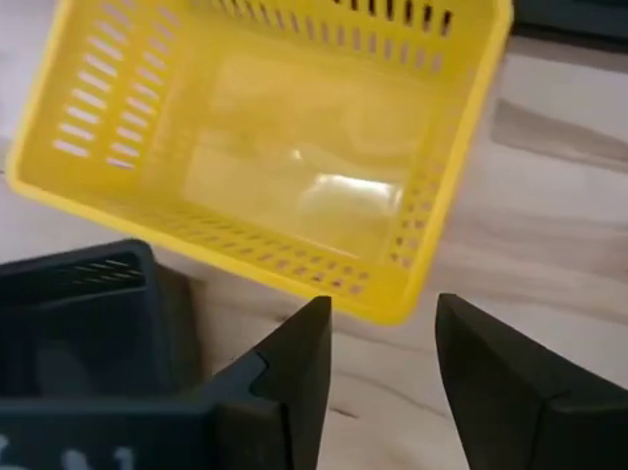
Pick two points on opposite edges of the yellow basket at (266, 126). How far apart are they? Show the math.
Actual size ~ 15.5 cm
Opposite edges: (52, 29), (462, 168)
Size in pixels = sqrt((462 - 52)**2 + (168 - 29)**2) = 433 px
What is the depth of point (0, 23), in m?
0.23
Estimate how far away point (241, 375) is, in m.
0.07
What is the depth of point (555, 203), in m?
0.19
